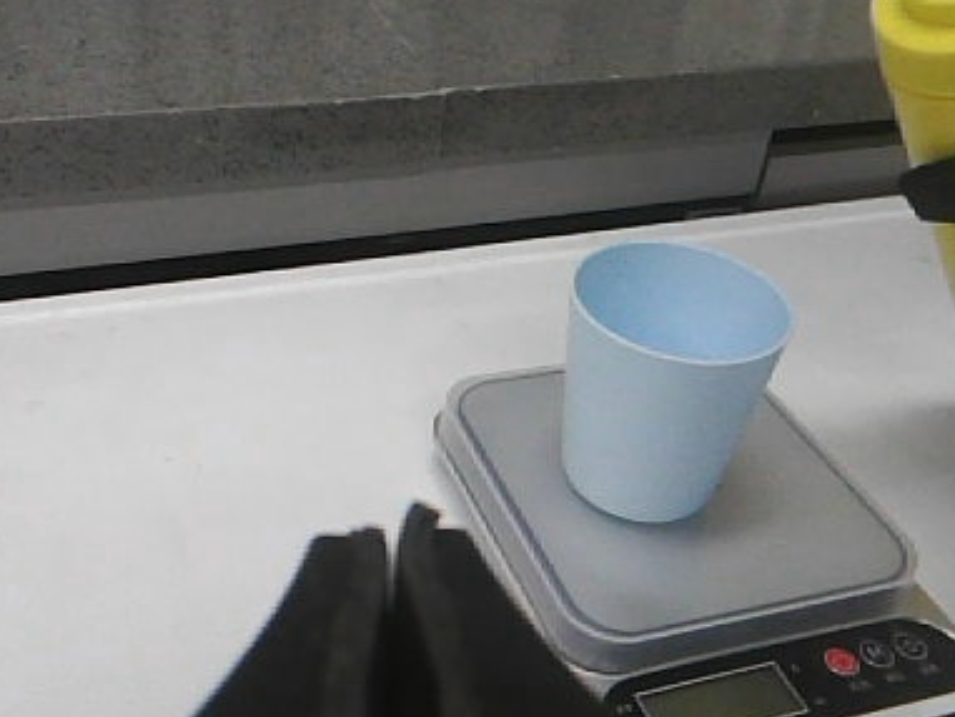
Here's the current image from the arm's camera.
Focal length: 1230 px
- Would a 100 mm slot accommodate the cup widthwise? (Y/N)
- Y
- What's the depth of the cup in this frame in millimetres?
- about 453 mm
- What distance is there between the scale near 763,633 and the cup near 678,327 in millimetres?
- about 111 mm
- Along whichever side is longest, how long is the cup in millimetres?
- about 99 mm
